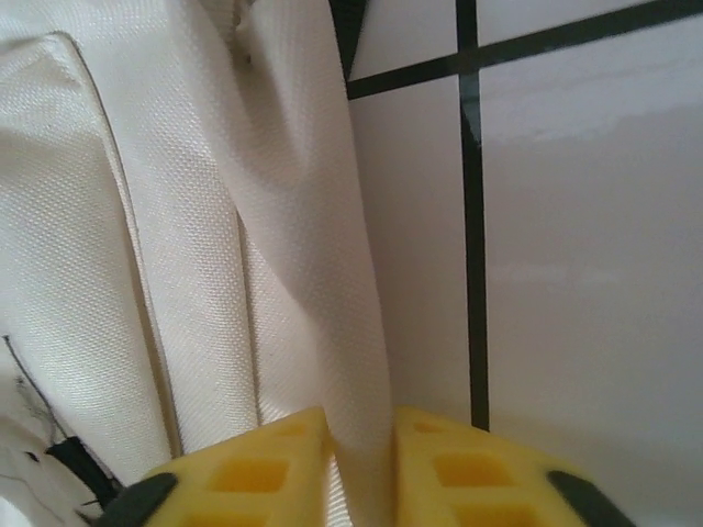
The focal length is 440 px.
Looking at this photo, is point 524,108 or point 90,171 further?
point 90,171

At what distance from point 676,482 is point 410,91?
87 mm

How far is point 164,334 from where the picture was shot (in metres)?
0.123

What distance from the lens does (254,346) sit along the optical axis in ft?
0.360

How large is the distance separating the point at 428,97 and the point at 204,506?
0.269 ft

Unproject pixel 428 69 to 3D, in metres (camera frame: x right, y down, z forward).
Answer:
(0.016, -0.040, 0.088)

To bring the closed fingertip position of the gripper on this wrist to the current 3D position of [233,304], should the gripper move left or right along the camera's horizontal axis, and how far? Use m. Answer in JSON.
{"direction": "left", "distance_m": 0.031}

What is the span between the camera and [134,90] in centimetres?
11.1

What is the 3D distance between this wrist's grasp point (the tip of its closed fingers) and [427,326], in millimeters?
26

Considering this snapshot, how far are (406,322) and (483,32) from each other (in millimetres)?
61

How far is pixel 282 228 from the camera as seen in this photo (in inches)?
3.19

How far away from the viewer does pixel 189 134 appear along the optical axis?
10.3cm

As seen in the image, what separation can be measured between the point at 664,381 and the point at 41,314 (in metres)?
0.156

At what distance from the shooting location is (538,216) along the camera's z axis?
8.0 cm

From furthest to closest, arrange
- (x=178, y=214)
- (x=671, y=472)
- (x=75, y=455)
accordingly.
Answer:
1. (x=75, y=455)
2. (x=178, y=214)
3. (x=671, y=472)

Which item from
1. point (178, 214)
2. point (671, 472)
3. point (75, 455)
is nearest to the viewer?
point (671, 472)

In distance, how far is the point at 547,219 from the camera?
7.9cm

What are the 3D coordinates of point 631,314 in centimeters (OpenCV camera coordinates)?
(4.8, 0.8, 7.4)

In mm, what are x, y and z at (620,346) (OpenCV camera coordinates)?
(47, 14, 76)

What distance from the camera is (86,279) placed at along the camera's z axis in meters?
0.123

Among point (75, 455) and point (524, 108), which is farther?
point (75, 455)

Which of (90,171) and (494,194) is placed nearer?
(494,194)

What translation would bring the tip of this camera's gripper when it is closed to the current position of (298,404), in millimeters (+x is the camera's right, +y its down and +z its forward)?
(-15, -1, 13)

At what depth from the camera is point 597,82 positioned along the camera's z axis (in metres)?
0.072

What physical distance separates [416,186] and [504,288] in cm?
2.8

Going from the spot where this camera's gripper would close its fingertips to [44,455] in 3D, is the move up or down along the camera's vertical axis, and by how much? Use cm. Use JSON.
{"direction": "down", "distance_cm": 3.2}

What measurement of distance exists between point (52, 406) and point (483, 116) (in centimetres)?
15.8
